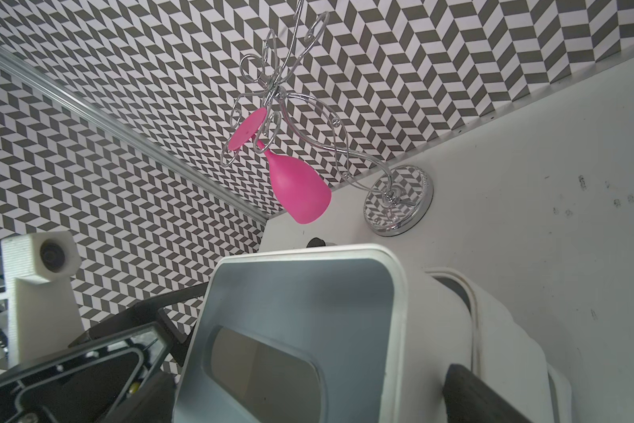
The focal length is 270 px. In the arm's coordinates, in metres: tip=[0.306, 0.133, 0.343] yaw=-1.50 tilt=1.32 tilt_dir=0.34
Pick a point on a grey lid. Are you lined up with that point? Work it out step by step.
Grey lid: pixel (313, 307)
Spot straight below the gripper: (323, 391)
Gap right in the picture ≈ 0.001 m
Gap up in the picture ≈ 0.030 m
Picture right, in the arm's axes = (cos(yaw), sin(yaw)) = (cos(-1.50), sin(-1.50)) = (0.071, -0.997)
Picture up, in the arm's axes = (-sin(yaw), cos(yaw)) = (0.997, 0.071)
Move = gap right × picture right + gap up × picture up = 0.001 × (0.071, -0.997) + 0.030 × (0.997, 0.071) = (0.030, 0.001) m
New position = tip + move = (0.306, 0.133) + (0.030, 0.001) = (0.336, 0.134) m
Distance to move = √(0.030² + 0.001²) = 0.030 m
Lined up (within 0.02 m)? 0.030 ≥ 0.02, so no
